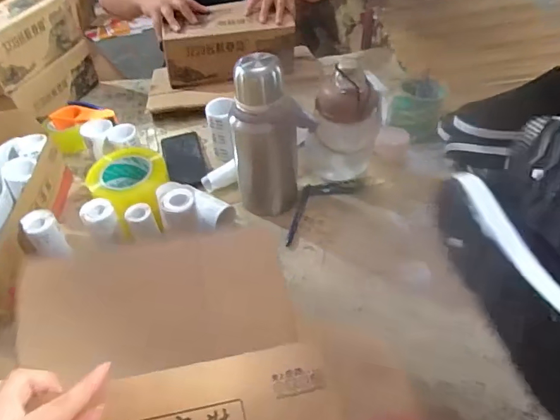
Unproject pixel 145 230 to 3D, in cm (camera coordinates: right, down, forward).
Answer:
(-19.7, 3.1, 59.3)

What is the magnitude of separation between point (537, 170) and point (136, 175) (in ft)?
1.955

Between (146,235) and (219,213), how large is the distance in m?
0.114

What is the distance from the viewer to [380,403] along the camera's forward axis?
0.495 metres

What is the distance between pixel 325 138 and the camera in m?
0.686

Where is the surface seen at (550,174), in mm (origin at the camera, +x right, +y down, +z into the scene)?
(181, -23, 311)

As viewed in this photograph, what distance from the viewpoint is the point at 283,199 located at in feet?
2.327

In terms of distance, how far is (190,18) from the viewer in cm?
100.4

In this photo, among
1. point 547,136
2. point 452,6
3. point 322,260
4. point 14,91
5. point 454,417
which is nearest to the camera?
point 547,136

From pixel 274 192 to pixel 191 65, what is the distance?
1.504ft

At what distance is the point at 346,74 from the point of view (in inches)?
26.29

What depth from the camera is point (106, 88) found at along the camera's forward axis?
1115 millimetres

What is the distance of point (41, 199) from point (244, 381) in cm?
52.3

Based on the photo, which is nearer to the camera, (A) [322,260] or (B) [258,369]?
(B) [258,369]

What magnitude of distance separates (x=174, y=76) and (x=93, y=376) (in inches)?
32.86

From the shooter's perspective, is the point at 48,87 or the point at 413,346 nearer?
the point at 413,346

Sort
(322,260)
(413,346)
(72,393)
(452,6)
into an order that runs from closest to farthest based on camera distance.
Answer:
1. (72,393)
2. (413,346)
3. (322,260)
4. (452,6)

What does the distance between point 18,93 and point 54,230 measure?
17.89 inches

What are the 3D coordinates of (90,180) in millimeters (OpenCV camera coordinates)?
(-310, -47, 664)

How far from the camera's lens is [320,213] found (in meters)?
0.698

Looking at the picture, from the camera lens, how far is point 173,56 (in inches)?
37.35

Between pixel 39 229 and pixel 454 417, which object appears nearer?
pixel 454 417

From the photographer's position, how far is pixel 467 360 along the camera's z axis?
521mm
